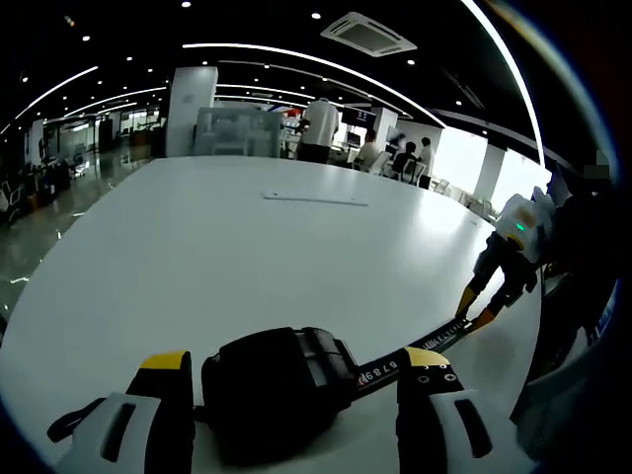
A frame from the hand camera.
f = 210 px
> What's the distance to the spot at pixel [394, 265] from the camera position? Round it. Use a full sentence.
Relative to the camera, the spot at pixel [394, 265] sits at a depth of 12 in.
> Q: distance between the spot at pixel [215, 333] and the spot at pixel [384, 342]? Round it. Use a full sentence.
Measured in 3D, the distance from the spot at pixel [215, 333] to the spot at pixel [384, 342] is 6 in.
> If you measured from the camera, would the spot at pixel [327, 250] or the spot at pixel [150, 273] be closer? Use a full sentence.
Of the spot at pixel [327, 250] and the spot at pixel [150, 273], nearest the camera position is the spot at pixel [150, 273].
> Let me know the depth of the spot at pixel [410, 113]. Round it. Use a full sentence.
In this image, the depth of the spot at pixel [410, 113] is roughly 200 in.
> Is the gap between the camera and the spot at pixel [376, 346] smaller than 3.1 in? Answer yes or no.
No
